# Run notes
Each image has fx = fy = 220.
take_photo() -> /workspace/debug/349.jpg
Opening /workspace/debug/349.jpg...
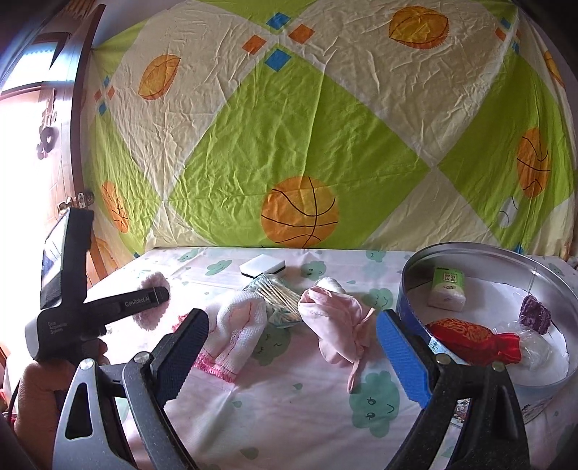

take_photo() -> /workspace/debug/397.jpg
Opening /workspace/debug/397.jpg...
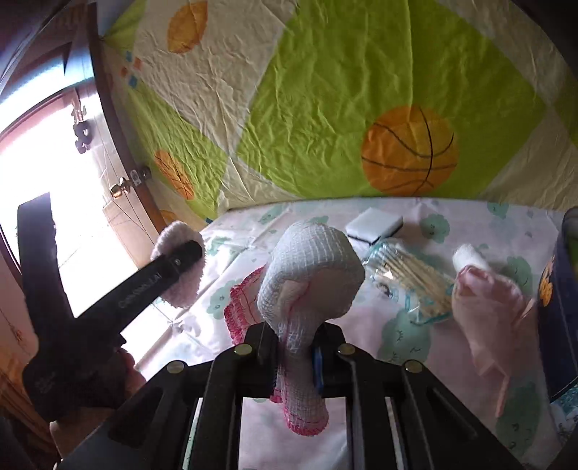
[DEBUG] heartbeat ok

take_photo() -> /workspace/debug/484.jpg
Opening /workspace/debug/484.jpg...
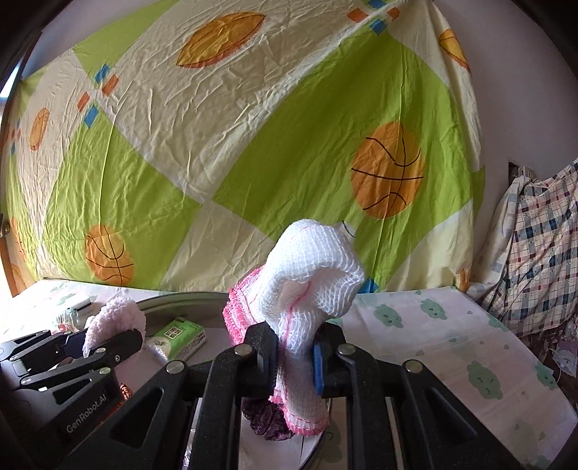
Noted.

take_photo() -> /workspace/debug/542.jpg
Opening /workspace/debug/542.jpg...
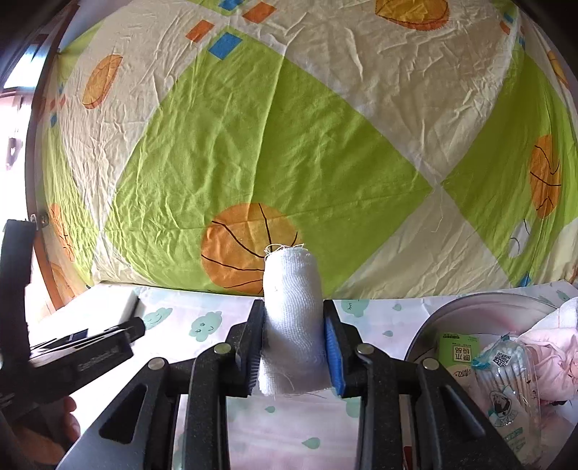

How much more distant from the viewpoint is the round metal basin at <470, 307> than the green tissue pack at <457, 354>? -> 3.3 cm.
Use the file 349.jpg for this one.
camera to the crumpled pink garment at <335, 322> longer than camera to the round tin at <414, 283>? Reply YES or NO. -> NO.
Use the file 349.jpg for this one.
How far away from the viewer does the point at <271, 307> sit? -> 24.2 cm.
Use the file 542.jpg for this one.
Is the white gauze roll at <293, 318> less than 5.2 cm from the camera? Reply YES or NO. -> NO.
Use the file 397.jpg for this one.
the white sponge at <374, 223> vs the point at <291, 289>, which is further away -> The white sponge at <374, 223>.
